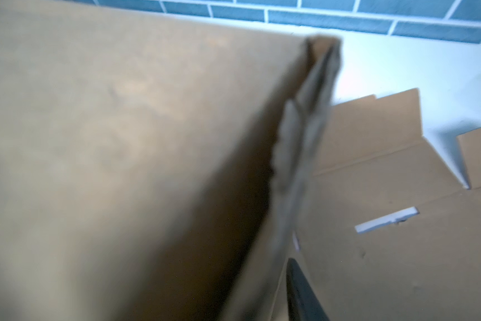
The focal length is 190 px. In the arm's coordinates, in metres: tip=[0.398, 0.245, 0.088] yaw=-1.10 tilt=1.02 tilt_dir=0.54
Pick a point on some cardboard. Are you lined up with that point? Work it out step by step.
Cardboard: pixel (436, 266)
Spot straight below the gripper: (266, 275)
Offset right in the picture ~ 0.132 m
Offset up in the picture ~ 0.004 m
Picture right, in the arm's axes = (cos(yaw), sin(yaw)) = (cos(-1.10), sin(-1.10)) = (0.454, -0.891)
Picture up, in the arm's axes = (-sin(yaw), cos(yaw)) = (0.891, 0.454)
Move = offset right * picture right + offset up * picture up = 0.132 * (0.454, -0.891) + 0.004 * (0.891, 0.454) = (0.063, -0.116) m
Goal = tip + move = (0.398, 0.245) + (0.063, -0.116) = (0.461, 0.129) m
Length of the move = sqrt(0.063**2 + (-0.116)**2) = 0.132 m
Lined up (within 0.02 m)? 0.132 >= 0.02, so no
